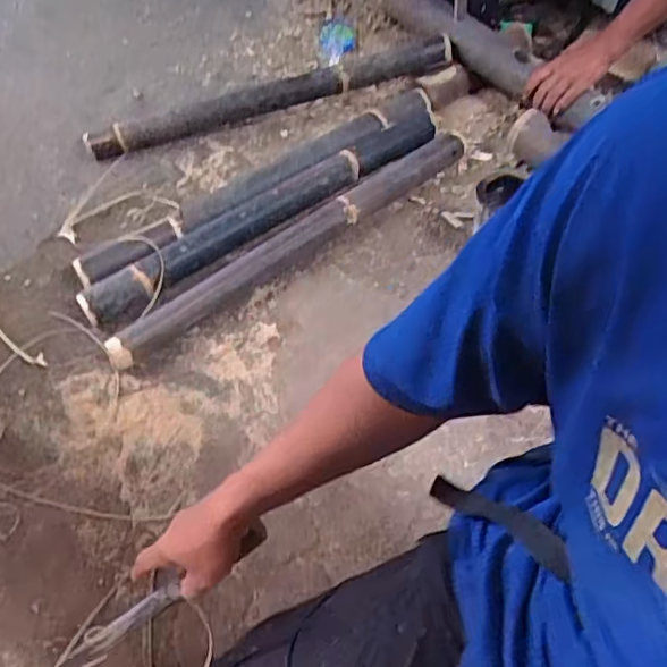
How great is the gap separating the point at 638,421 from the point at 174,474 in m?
0.787

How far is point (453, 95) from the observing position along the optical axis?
1442mm

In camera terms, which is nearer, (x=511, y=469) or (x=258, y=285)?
(x=511, y=469)

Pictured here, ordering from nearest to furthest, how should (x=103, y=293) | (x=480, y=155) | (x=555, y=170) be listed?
(x=555, y=170) → (x=103, y=293) → (x=480, y=155)

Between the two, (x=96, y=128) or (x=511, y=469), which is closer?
(x=511, y=469)

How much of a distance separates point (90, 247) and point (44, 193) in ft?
0.669

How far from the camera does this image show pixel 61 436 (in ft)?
3.342

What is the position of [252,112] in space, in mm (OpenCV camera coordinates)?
(-169, -461, 1408)

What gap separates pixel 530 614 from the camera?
494 millimetres

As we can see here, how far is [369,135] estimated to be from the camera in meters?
1.322

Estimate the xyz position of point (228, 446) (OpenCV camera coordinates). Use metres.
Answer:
(-0.156, 0.168, 1.002)

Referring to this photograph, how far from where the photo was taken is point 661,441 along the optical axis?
0.956 feet

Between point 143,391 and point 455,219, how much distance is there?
0.625 metres

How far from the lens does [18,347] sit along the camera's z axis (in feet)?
3.686

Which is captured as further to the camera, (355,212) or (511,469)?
(355,212)

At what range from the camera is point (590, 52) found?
1255 mm

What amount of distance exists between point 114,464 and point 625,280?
0.864 meters

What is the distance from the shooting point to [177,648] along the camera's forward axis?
0.852 m

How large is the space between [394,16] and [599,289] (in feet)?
5.118

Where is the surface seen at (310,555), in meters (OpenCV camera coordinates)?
(-0.031, 0.297, 0.902)

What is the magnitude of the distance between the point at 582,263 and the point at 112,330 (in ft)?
3.183

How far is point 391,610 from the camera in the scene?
58.3 centimetres

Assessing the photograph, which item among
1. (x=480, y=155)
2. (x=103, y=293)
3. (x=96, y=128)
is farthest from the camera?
(x=96, y=128)
